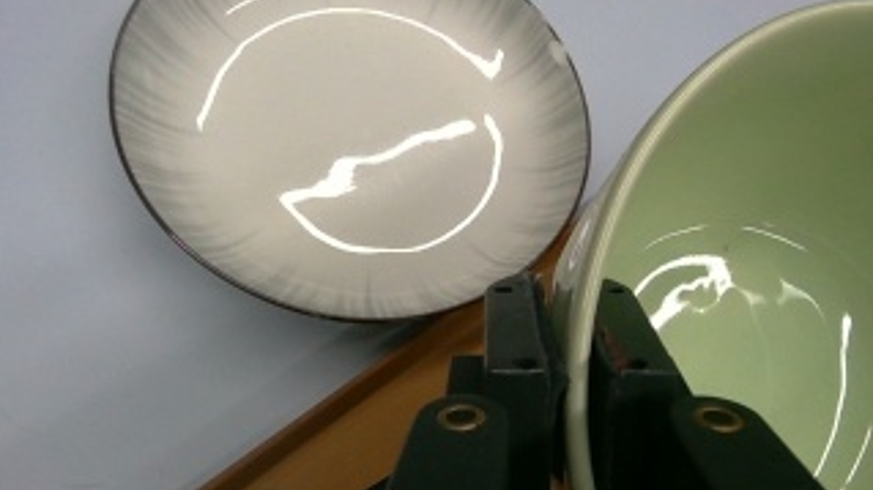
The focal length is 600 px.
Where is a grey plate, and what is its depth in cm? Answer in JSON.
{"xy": [340, 132], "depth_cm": 25.0}
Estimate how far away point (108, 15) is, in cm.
24.3
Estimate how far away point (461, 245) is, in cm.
24.6
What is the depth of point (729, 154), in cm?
14.9
